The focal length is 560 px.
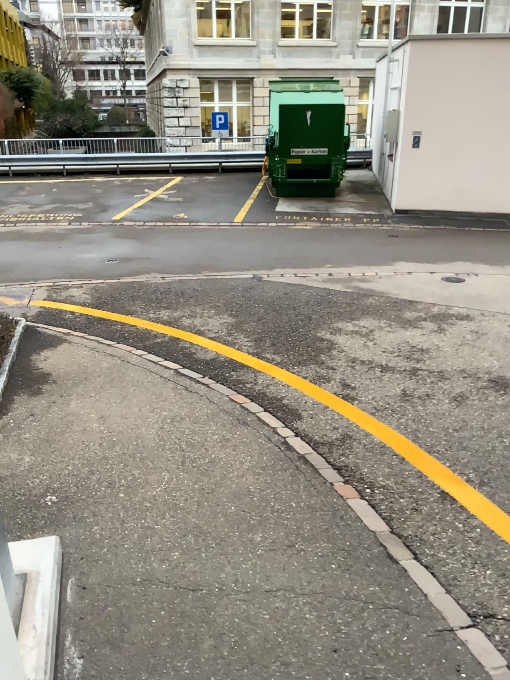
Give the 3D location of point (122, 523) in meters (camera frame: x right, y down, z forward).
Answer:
(-0.66, 0.96, 2.82)

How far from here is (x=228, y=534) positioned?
2.76 meters

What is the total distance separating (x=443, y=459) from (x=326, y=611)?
1.42m

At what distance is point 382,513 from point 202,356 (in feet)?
7.81

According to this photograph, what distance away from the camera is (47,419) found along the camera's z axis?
3811mm

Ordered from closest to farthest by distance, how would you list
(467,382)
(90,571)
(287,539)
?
(90,571) → (287,539) → (467,382)

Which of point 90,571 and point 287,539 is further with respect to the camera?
point 287,539

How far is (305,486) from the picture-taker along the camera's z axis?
3139 mm

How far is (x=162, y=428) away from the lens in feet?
12.2

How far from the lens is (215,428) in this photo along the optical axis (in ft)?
12.3

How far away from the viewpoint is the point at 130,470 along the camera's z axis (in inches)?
128

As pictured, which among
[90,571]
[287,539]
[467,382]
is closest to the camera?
[90,571]

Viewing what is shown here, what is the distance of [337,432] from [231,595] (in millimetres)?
1535

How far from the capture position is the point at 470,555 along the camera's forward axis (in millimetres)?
2650

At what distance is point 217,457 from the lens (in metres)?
3.41

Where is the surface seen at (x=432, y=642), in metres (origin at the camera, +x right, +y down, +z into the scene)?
(0.69, 1.20, 2.18)

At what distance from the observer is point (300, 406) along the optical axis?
13.3 feet

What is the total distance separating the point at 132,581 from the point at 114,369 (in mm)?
2363

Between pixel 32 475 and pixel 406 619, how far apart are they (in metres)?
2.11

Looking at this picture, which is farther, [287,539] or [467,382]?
[467,382]

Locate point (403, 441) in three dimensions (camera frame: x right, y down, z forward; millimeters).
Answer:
(939, 679, 3523)

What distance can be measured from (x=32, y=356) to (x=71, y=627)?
301cm
